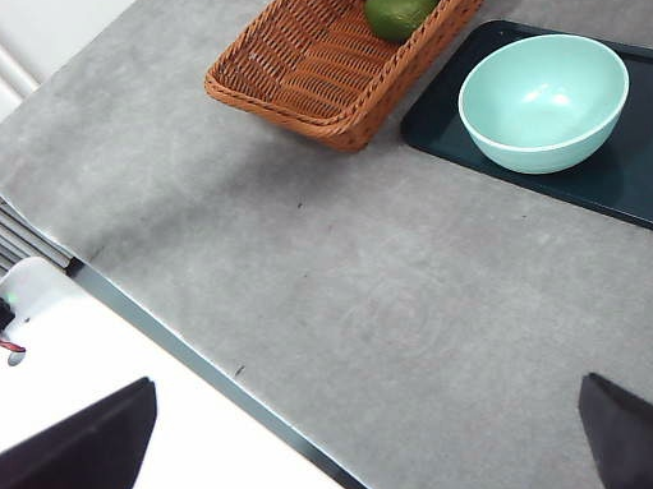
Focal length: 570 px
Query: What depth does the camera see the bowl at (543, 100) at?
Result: 48.0 cm.
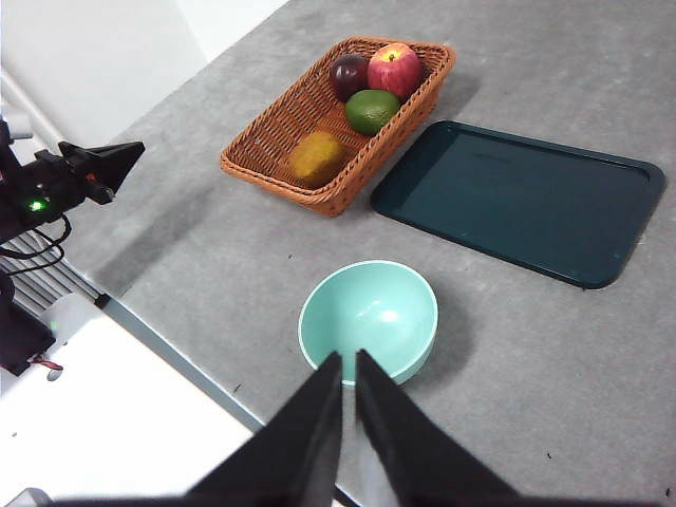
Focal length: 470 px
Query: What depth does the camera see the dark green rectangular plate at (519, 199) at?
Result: 50.0 cm.
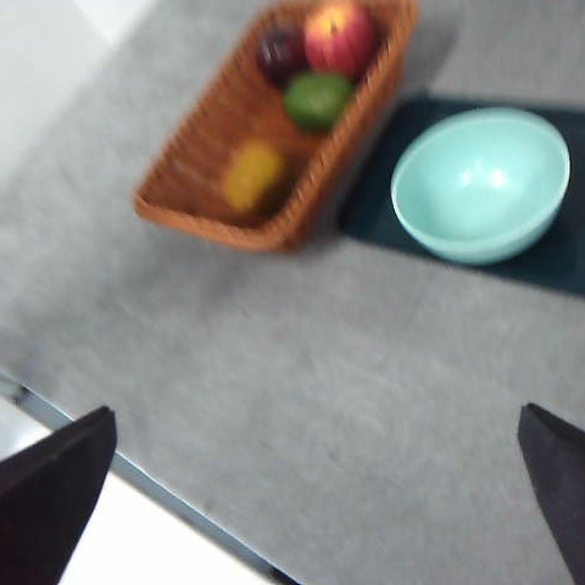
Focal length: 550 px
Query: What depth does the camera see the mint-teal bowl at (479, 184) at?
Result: 43.8 cm.
